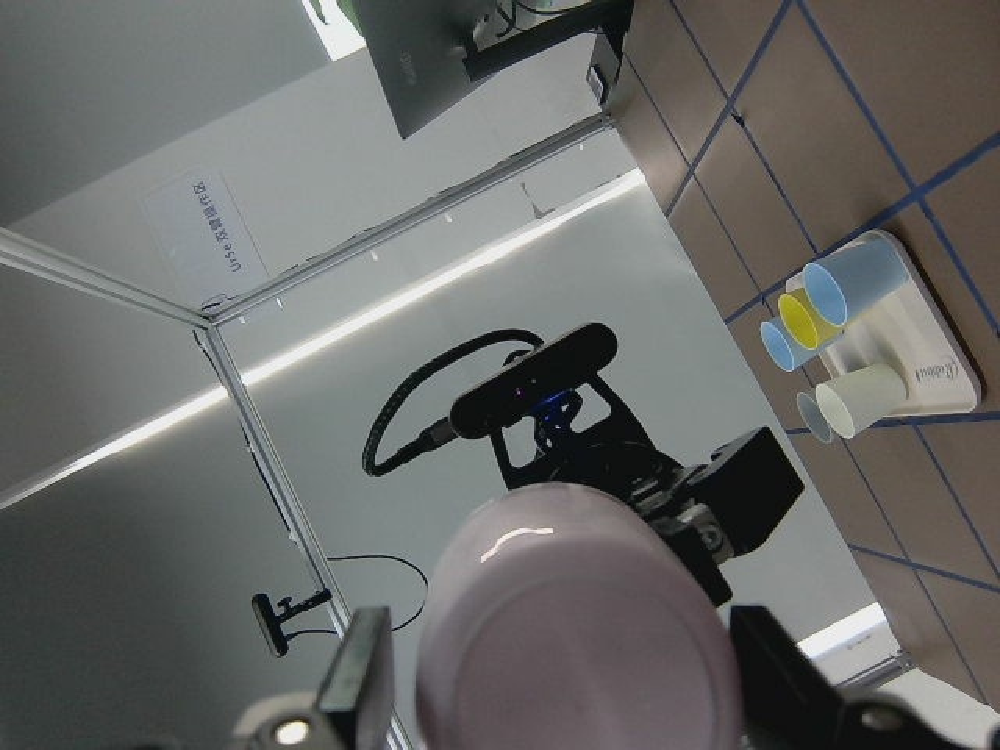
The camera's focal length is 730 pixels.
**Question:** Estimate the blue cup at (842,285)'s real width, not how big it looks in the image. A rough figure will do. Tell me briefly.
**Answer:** Roughly 68 mm.

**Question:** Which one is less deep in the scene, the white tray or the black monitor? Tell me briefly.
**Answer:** It's the white tray.

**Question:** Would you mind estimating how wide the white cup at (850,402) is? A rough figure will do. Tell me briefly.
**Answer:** 64 mm wide.

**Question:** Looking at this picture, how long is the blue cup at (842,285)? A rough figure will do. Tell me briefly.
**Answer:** Roughly 102 mm.

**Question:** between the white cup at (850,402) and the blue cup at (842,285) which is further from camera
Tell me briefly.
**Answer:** I'd go with the white cup.

